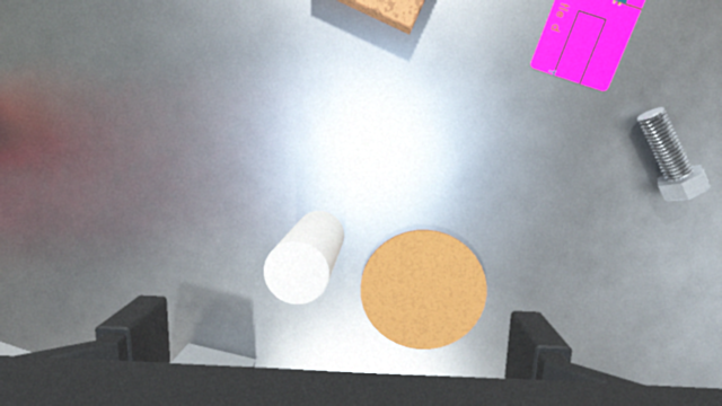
<question>From the wrist camera's point of view, how high or low is the card relative to the gripper's aim? Answer in cm. Number only. Use signs: + is up.</question>
<answer>+11.8</answer>
<question>Which way must you shift to be aligned with the coaster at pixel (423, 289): left or right?</question>
<answer>right</answer>
<question>What is the lateral distance, with direction, from the gripper tips to the card? Answer in cm. Number only. Use signs: + is right.</question>
<answer>+14.9</answer>
<question>The gripper should point straight at pixel (254, 342). How far must it move in each in-plane direction? Answer in cm. Number only. Use signs: + is right and up.</question>
<answer>[-8.2, -10.5]</answer>
<question>Estimate the distance between the fingertips and the cylinder. Answer in cm. Number only.</question>
<answer>10.5</answer>
